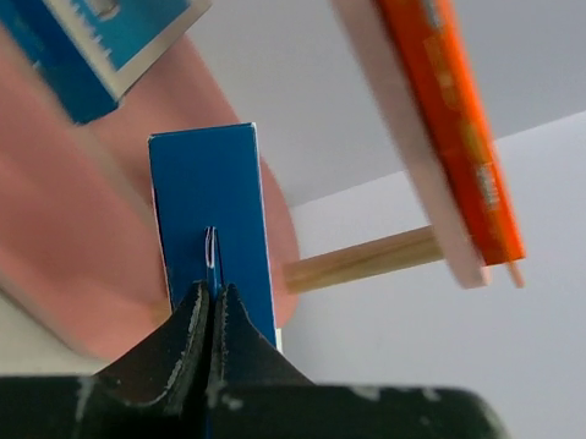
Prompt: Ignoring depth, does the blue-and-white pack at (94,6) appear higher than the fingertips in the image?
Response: yes

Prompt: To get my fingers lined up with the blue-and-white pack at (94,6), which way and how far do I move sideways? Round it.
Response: left: 7 centimeters

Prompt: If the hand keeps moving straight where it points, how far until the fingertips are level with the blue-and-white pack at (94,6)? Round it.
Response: 18 centimeters

